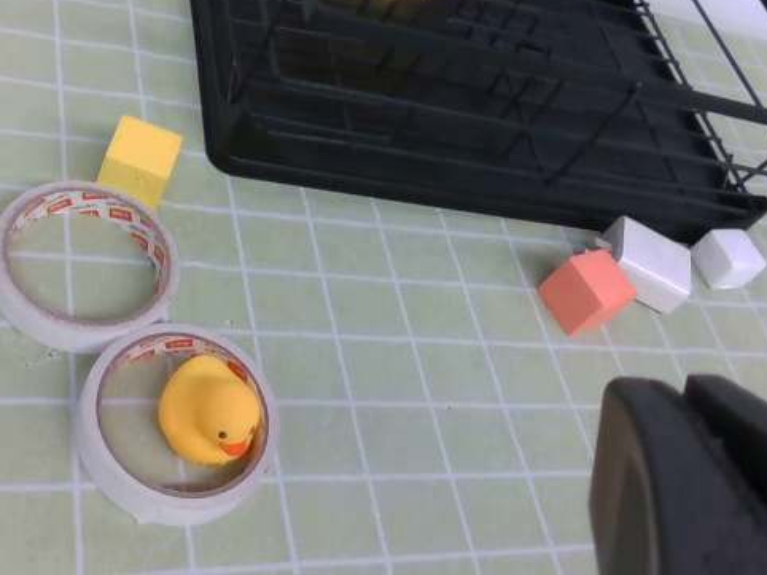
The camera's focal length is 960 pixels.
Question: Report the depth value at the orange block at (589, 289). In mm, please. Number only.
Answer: 575

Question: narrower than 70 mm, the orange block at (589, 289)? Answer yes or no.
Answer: yes

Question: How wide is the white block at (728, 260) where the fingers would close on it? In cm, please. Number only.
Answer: 4.1

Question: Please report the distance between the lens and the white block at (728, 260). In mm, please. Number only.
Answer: 661

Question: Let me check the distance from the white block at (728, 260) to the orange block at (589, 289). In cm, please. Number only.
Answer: 14.7

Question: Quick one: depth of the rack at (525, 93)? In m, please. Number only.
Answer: 0.727

